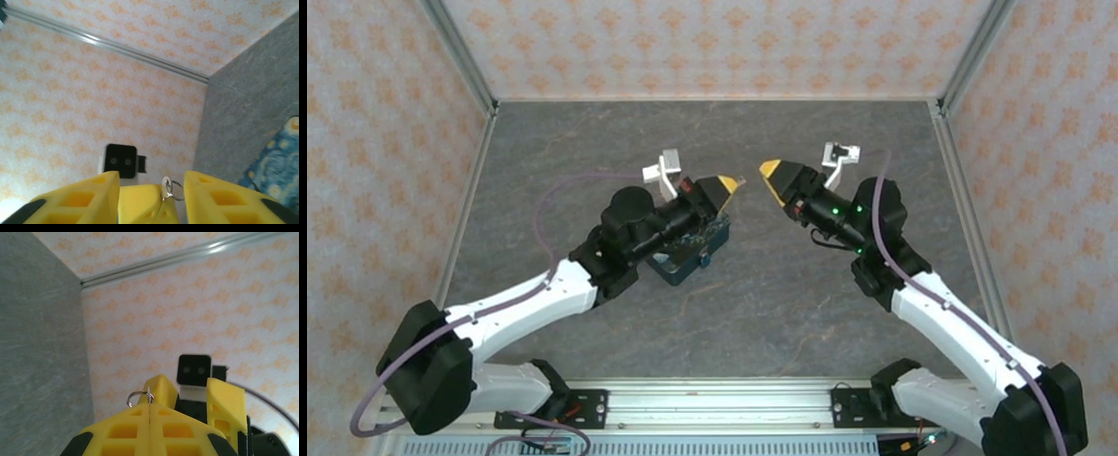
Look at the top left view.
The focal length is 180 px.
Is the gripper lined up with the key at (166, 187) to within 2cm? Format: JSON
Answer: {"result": false}
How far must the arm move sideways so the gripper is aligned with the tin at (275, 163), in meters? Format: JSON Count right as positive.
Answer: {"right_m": 0.204}
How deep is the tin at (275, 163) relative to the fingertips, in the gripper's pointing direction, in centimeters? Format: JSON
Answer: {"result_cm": 16.0}
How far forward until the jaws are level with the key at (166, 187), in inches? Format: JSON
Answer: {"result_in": 1.3}
